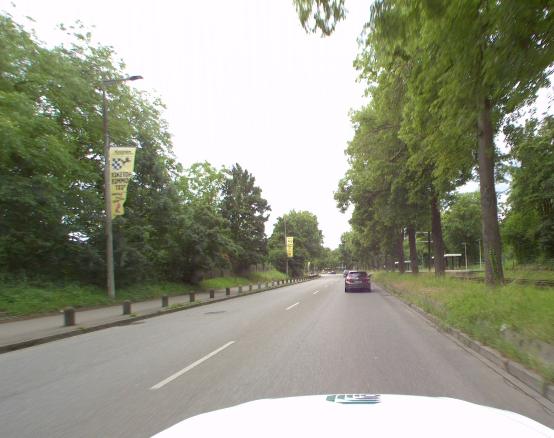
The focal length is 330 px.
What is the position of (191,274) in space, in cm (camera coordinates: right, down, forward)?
(-634, 439, 2765)

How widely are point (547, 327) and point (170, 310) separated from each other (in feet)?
45.3

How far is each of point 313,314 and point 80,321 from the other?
7.44 metres

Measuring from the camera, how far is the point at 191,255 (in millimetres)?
27326

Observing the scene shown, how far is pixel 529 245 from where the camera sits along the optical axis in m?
31.3

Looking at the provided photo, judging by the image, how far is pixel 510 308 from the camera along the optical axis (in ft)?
17.4

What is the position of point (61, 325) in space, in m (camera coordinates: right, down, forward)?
(-6.10, 3.17, 11.03)

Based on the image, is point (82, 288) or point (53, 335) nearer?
point (53, 335)

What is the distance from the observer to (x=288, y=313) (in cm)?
1168

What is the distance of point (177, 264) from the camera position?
27263 millimetres

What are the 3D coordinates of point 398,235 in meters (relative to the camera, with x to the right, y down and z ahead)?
(12.55, 1.57, 32.89)

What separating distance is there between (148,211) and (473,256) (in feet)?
188

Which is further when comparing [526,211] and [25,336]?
[526,211]

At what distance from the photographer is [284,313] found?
11730mm

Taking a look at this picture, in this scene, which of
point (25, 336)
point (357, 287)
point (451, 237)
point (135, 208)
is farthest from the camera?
point (451, 237)

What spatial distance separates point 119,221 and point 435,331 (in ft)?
53.1

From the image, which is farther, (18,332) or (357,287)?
(357,287)

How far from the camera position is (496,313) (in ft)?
19.3

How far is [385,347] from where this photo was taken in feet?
19.6

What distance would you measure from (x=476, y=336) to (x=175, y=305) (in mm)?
13005

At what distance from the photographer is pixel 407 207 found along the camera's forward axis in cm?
1734

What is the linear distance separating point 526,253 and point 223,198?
36908 millimetres

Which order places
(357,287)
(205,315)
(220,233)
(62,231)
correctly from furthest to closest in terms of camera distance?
1. (220,233)
2. (357,287)
3. (62,231)
4. (205,315)
